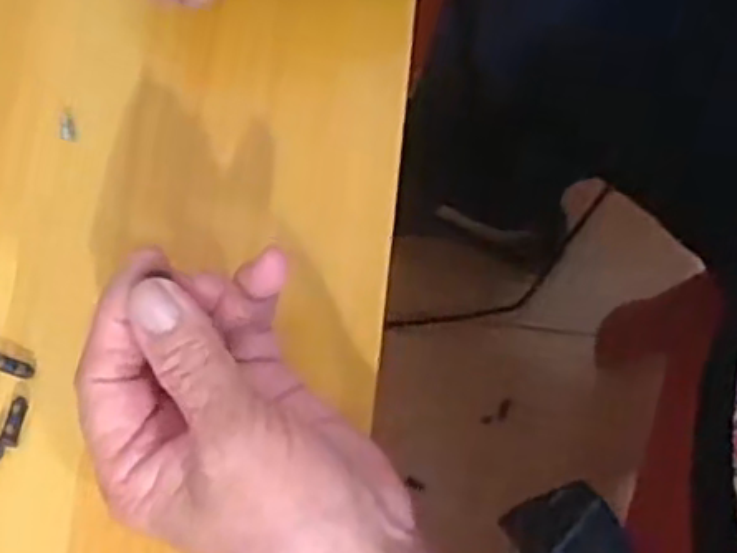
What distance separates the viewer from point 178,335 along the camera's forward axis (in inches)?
10.08

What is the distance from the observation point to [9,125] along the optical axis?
1.139 feet

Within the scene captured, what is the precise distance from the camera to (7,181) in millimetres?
339

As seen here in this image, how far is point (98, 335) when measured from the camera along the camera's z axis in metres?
0.263

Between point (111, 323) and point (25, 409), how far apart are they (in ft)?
0.226

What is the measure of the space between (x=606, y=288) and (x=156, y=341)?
65.3 cm

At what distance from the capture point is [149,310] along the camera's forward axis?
0.842ft

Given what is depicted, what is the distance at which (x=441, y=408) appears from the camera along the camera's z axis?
819 millimetres

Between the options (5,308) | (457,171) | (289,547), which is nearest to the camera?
(289,547)

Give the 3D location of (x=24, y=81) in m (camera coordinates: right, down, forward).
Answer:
(-0.130, -0.073, 0.354)

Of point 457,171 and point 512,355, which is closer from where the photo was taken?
point 457,171

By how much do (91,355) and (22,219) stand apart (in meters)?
0.094

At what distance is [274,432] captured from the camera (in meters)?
0.245

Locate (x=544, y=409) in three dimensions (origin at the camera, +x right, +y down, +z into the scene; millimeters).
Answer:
(152, 118, 826)

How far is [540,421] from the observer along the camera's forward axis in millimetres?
821

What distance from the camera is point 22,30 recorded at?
1.181 ft

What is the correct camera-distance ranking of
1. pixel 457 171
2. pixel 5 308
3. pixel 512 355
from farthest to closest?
pixel 512 355 → pixel 457 171 → pixel 5 308

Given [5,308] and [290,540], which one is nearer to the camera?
[290,540]

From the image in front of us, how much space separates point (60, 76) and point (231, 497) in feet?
0.629

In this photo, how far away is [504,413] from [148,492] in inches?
23.52

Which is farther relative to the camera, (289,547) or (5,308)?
(5,308)

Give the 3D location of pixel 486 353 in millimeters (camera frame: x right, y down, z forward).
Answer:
(103, 70, 839)
